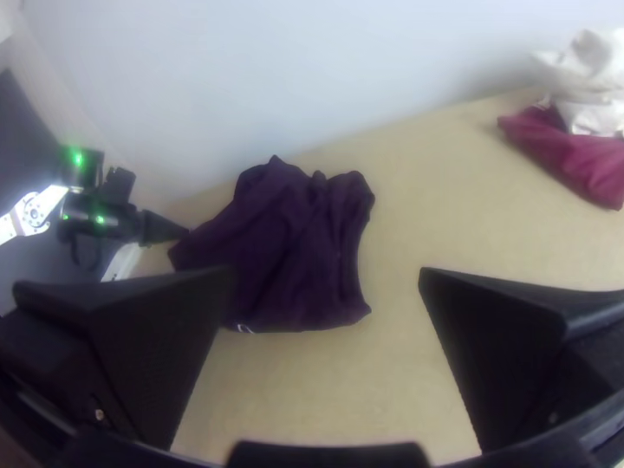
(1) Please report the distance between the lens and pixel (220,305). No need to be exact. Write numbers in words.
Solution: One hundred one millimetres
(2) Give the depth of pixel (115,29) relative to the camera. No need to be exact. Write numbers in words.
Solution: Five hundred fifty-eight millimetres
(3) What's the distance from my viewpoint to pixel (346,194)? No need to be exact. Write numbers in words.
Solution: Three hundred ninety-two millimetres
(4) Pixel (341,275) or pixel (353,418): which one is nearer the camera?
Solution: Pixel (353,418)
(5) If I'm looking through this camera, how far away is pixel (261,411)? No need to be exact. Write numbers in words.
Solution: Two hundred eighty-six millimetres
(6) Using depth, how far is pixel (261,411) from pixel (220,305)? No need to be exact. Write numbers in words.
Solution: Two hundred fifty-four millimetres
